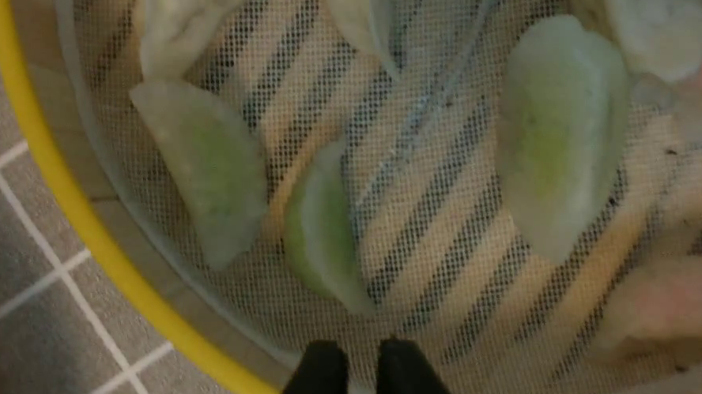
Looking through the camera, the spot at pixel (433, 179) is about 19 centimetres away.
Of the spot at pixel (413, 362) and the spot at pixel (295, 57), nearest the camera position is the spot at pixel (413, 362).
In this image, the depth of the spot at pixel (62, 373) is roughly 22 centimetres.
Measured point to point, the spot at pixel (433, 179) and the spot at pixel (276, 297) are 5 centimetres apart.
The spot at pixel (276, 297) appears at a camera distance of 18 centimetres.
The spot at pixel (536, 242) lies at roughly 18 centimetres from the camera.
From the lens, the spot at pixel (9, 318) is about 22 centimetres away.
